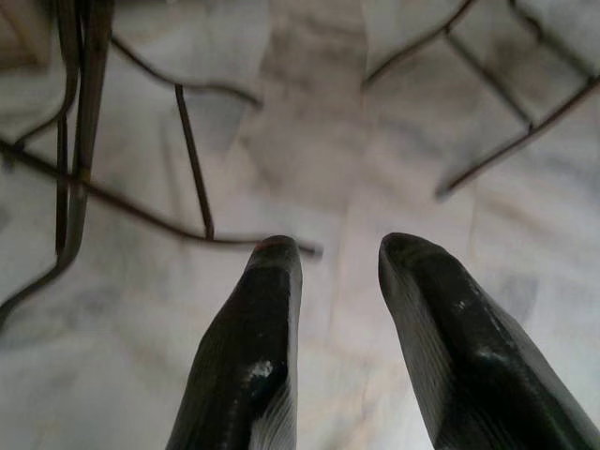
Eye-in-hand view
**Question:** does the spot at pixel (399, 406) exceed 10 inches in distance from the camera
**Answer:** Yes

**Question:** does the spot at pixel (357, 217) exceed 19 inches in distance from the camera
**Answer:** Yes

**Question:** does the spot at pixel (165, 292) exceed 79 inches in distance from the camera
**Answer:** No

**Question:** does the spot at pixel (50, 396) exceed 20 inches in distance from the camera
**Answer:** Yes

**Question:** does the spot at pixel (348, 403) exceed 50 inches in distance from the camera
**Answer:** No

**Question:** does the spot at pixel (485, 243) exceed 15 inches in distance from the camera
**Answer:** Yes

